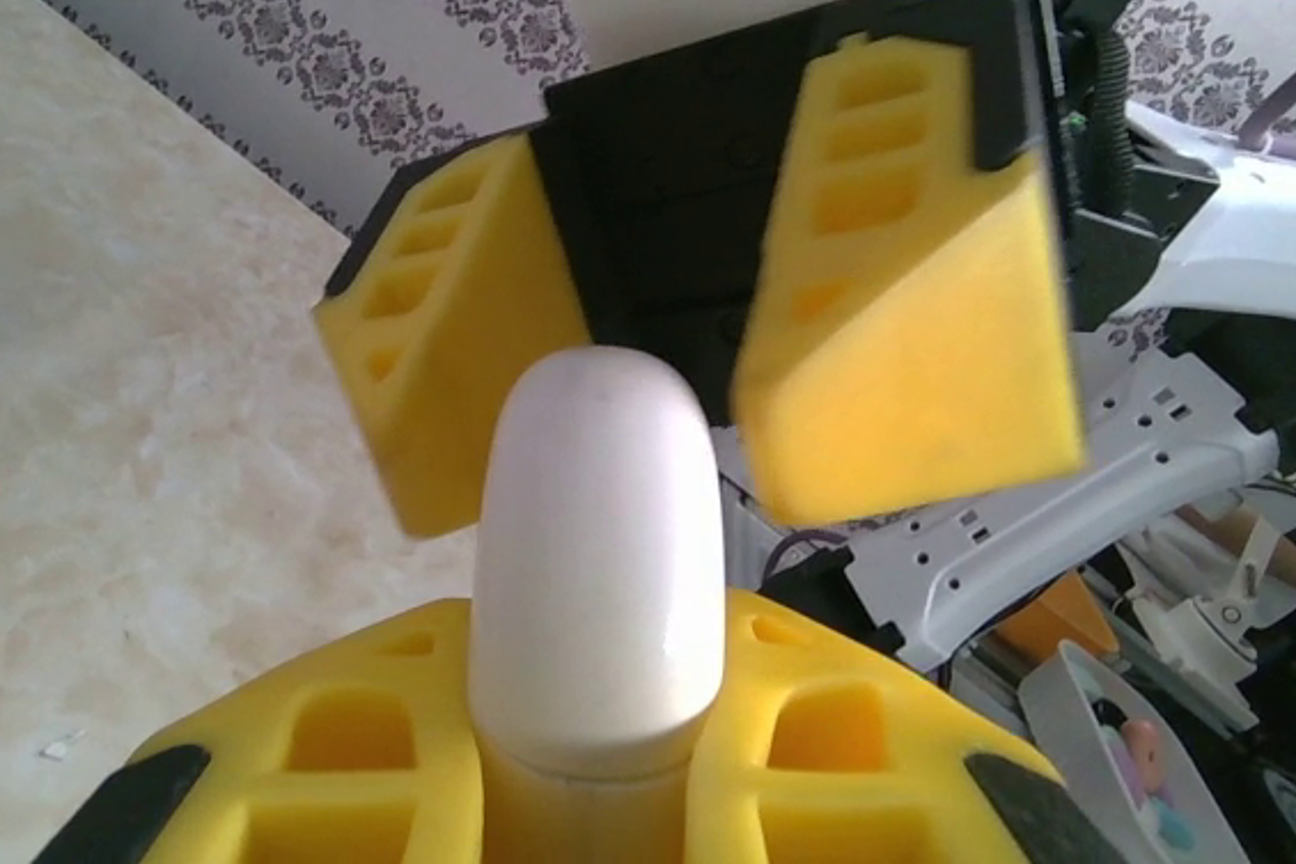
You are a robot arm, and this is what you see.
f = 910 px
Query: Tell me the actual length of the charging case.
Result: 35 mm
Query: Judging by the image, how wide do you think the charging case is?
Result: 20 mm
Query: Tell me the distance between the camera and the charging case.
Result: 68 mm
